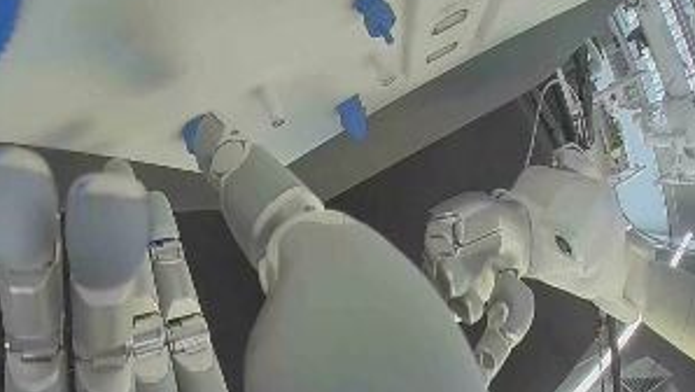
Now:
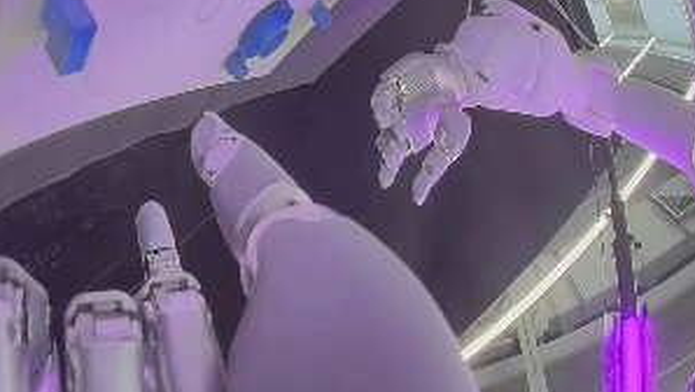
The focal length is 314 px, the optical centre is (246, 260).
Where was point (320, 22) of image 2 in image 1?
[351, 129]
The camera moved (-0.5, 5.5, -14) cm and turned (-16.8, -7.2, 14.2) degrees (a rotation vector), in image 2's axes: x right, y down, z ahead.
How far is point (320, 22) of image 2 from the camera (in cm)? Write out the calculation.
In image 1: (351, 129)
Lens distortion: too large to triangulate
Depth ≈ 31.6 cm
